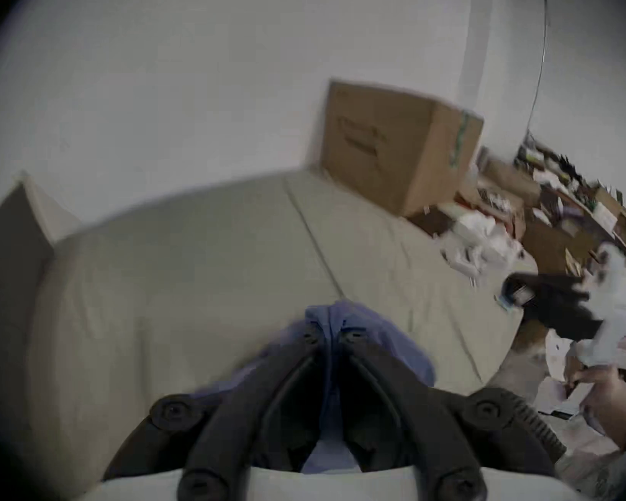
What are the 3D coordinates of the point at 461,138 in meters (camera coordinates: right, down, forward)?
(0.619, -0.464, 0.691)

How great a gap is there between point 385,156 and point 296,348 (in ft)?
2.792

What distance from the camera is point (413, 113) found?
59.7 centimetres

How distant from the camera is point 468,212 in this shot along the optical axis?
3.091ft

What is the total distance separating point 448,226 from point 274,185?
0.785m

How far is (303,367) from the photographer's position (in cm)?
7.6

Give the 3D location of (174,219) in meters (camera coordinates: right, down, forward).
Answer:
(-0.510, -0.104, 0.696)

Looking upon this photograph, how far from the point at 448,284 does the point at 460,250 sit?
0.668 feet

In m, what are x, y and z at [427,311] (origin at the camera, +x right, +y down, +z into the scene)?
(0.290, 0.162, 0.495)

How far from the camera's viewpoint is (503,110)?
137.6 cm

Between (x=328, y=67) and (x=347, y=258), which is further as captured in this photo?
(x=328, y=67)

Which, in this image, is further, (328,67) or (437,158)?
(328,67)

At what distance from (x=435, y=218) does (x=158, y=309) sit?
103.5 centimetres

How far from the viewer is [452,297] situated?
53.3 cm

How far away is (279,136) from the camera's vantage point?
95.2 cm

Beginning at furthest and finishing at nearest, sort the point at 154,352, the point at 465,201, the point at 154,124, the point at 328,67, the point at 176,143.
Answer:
the point at 465,201 > the point at 328,67 > the point at 176,143 > the point at 154,124 > the point at 154,352

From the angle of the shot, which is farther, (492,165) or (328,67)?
(492,165)

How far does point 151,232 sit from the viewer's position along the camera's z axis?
2.073ft

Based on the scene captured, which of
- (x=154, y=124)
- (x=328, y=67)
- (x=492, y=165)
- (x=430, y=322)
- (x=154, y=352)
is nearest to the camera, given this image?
(x=154, y=352)

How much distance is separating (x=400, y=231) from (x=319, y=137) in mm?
696

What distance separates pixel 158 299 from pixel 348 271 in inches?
19.78

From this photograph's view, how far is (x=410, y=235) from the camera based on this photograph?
29.06 inches

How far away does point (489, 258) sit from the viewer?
2.105ft
